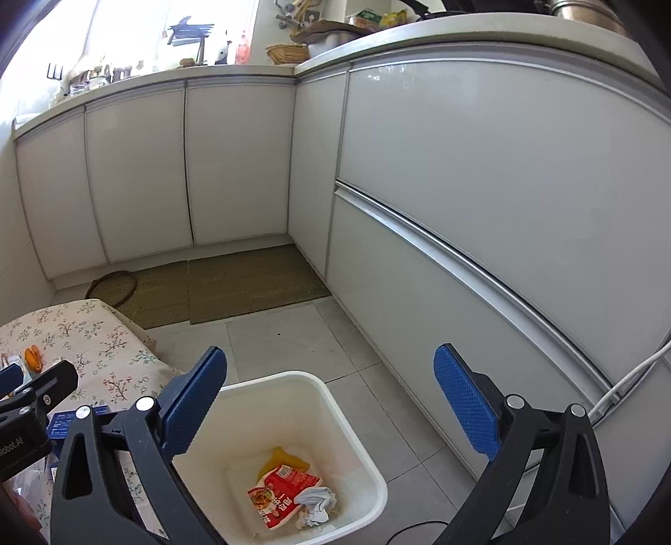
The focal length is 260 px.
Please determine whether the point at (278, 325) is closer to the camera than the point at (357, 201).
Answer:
no
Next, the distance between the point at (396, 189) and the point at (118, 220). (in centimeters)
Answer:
approx. 96.0cm
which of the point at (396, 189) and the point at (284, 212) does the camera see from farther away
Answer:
the point at (284, 212)
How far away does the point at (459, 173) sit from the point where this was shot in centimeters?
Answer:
approx. 31.5cm
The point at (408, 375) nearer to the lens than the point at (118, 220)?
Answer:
yes
